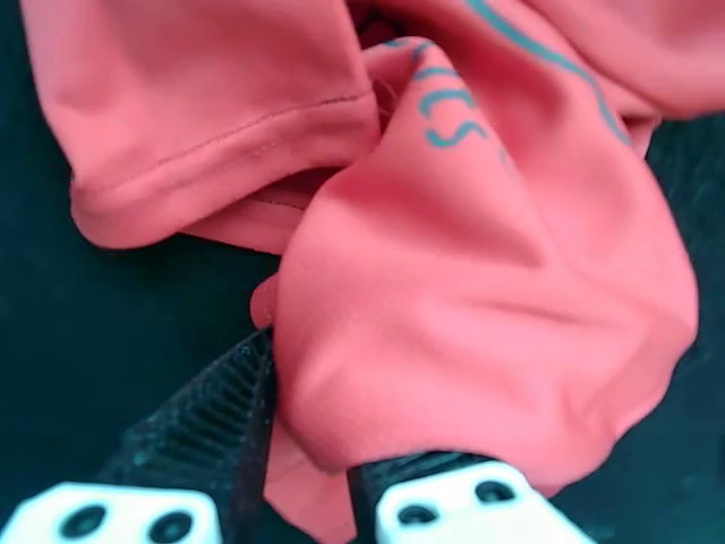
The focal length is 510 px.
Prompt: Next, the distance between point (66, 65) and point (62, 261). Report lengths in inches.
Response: 2.5 in

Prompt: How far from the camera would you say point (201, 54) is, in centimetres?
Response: 12.6 cm

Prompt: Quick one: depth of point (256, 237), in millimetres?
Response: 153 mm

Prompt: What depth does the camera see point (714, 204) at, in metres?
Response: 0.173 m

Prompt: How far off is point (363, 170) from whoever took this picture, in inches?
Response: 4.7 in

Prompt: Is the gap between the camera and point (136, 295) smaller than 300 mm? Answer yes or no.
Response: yes

